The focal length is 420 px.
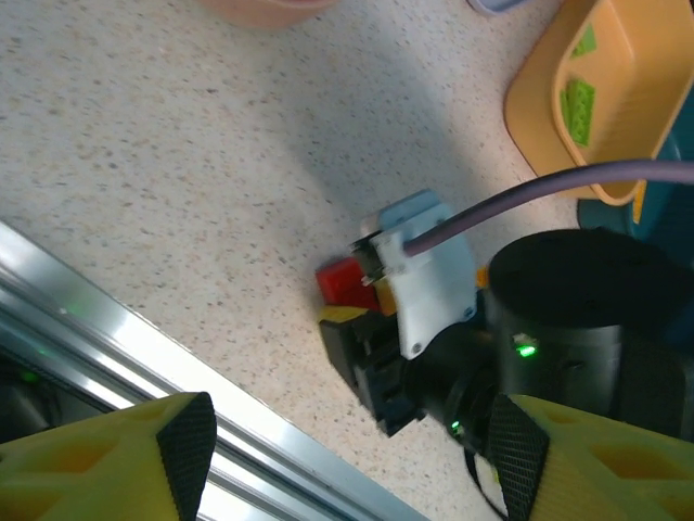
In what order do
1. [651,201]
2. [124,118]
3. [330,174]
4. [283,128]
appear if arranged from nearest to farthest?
[124,118], [283,128], [330,174], [651,201]

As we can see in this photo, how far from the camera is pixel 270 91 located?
28.8 cm

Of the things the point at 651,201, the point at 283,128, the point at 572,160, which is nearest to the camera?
the point at 283,128

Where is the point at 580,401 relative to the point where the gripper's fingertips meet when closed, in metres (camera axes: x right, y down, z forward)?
(0.074, 0.011, 0.042)

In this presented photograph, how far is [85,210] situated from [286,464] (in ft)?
0.750

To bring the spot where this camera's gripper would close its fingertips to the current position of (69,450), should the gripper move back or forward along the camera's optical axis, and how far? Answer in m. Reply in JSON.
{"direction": "back", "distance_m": 0.025}

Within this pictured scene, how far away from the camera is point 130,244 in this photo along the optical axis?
0.253m

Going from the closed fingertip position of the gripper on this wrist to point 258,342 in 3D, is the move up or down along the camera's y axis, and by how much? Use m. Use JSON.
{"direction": "down", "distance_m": 0.024}

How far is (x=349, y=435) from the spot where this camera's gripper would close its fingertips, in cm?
27.9

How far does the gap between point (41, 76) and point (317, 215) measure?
0.180m

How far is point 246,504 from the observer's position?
30.9 cm

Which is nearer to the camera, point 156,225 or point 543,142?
point 156,225

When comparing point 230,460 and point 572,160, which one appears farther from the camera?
point 572,160

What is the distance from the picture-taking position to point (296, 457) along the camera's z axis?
1.069 feet

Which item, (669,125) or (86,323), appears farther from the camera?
(669,125)

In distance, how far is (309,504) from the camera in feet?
1.105

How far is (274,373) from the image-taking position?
1.015 feet

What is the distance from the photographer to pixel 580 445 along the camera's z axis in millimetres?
66

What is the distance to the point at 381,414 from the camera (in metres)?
0.237

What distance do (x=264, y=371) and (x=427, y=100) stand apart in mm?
256

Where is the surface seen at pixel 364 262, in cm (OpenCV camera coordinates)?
(1.0, 0.1, 22.5)

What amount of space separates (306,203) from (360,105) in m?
0.088

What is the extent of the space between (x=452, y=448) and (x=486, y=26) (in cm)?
40.1

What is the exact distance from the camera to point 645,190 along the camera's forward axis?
0.541 metres

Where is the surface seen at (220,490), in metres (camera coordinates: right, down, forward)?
(-0.090, 0.163, 0.298)

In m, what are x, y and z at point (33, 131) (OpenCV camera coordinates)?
(-0.169, -0.069, 0.224)

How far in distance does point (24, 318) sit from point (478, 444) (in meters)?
0.251
